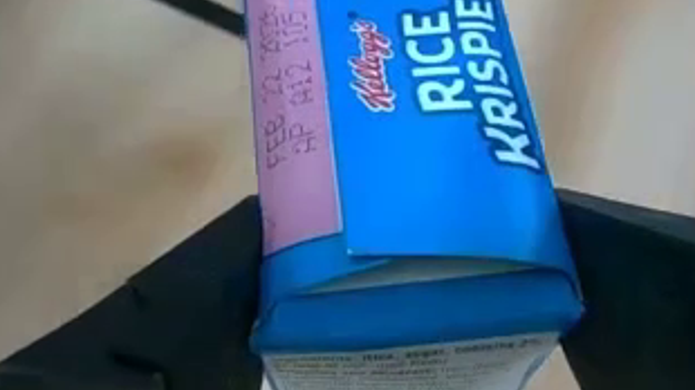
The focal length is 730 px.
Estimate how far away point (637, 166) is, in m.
0.304
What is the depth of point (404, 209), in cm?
9.0
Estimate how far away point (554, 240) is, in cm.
8.9
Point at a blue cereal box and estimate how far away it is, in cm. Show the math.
Pixel: (422, 305)
Endpoints: (261, 198), (545, 172)
Apparent size = sqrt((545 - 261)^2 + (198 - 172)^2) = 285 px
Real size ≈ 3.7 cm
Distance from the camera = focal length * real size / apparent size = 730 * 3.7 / 285 = 9.5 cm
